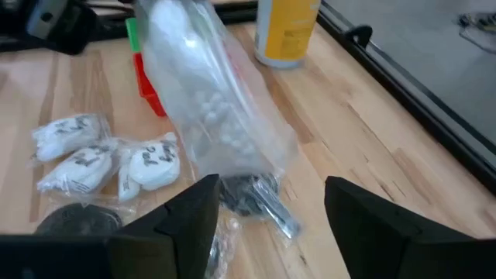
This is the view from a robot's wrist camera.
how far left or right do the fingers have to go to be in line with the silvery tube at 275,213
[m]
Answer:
0.023 m to the right
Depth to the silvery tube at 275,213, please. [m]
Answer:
0.311 m
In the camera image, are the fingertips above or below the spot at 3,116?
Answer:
below
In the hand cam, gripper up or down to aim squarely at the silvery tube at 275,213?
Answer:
down
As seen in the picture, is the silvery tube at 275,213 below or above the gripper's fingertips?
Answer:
below
